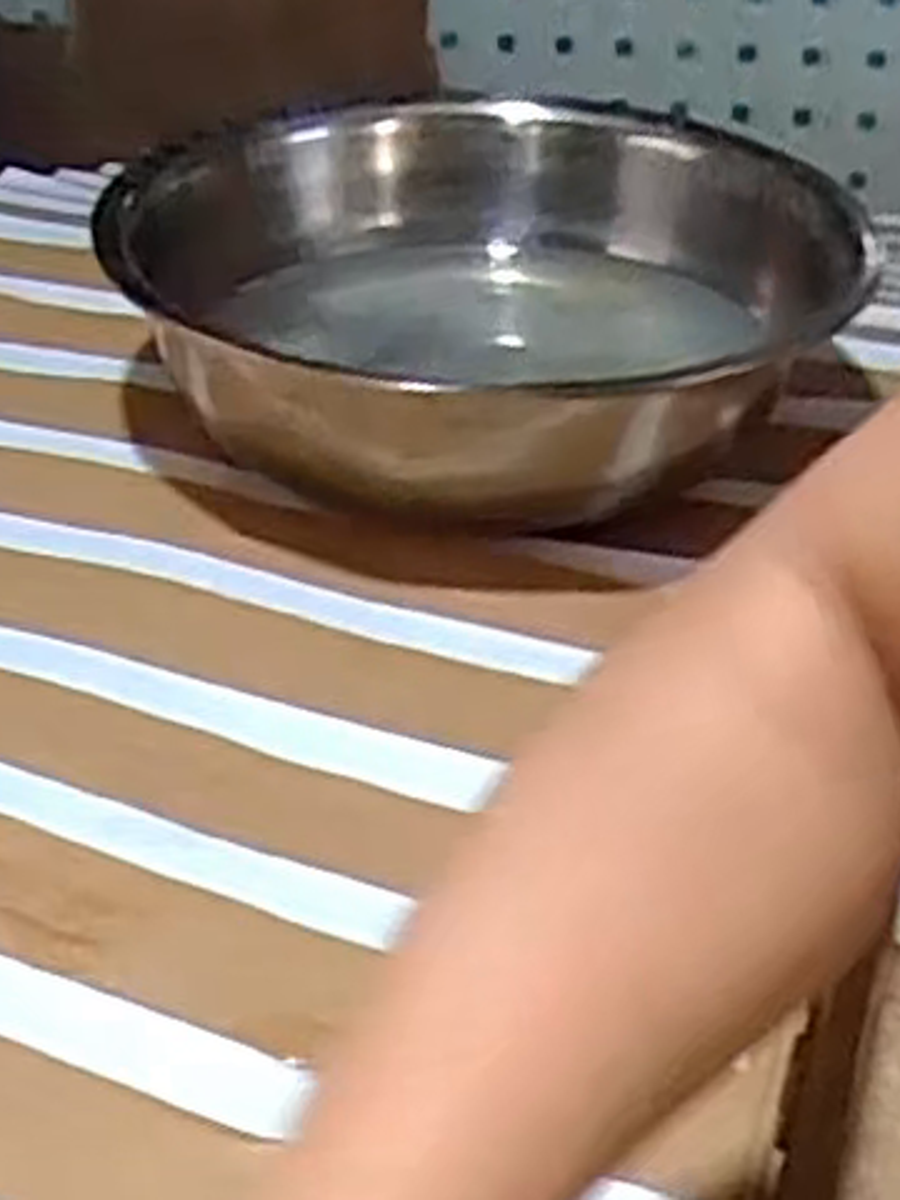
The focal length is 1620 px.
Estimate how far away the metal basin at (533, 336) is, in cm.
85.4
